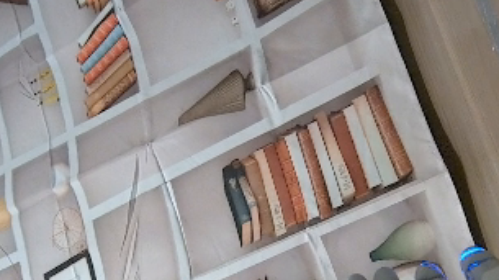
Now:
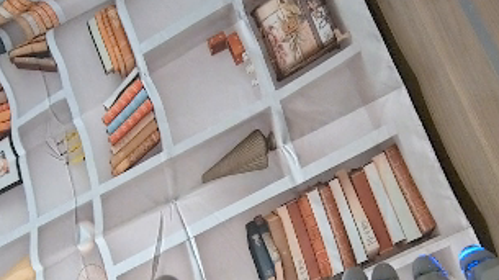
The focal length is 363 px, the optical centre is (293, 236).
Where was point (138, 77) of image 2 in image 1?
[113, 12]
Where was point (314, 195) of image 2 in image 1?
[292, 139]
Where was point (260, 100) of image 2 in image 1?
[240, 38]
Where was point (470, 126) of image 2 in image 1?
[449, 61]
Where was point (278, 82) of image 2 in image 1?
[259, 19]
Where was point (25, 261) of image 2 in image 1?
[0, 203]
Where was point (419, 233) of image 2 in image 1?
[396, 177]
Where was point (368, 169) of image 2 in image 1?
[348, 112]
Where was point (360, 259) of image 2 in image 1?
[336, 203]
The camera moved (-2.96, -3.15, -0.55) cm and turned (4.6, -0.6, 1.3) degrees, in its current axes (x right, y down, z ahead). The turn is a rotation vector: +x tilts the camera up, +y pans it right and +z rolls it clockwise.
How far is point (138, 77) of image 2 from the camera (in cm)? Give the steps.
In image 1: (113, 12)
Lens distortion: small, but non-square pixels can throw off triangulation
Depth ≈ 66.1 cm
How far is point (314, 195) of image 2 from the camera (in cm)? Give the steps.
In image 1: (292, 139)
Lens distortion: small, but non-square pixels can throw off triangulation
Depth ≈ 54.0 cm
